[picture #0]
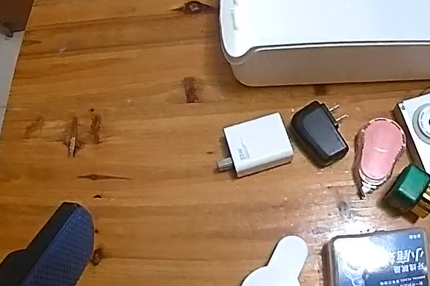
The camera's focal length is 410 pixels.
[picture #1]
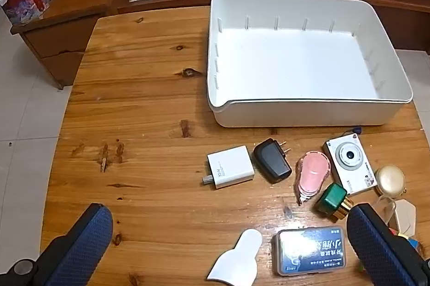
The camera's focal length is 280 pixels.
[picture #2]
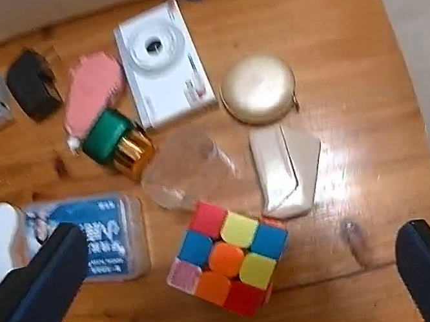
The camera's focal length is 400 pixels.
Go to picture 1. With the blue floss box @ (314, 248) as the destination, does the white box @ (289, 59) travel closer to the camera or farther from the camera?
Closer
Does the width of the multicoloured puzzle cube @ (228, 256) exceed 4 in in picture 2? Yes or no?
No
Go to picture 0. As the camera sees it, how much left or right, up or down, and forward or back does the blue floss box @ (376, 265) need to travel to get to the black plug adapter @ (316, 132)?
Left by 1.7 in, up by 4.1 in and forward by 2.6 in
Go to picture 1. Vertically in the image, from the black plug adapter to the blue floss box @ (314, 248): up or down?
Down
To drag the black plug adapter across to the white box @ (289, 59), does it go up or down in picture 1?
Up
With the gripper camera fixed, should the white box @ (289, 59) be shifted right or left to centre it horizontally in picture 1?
Left
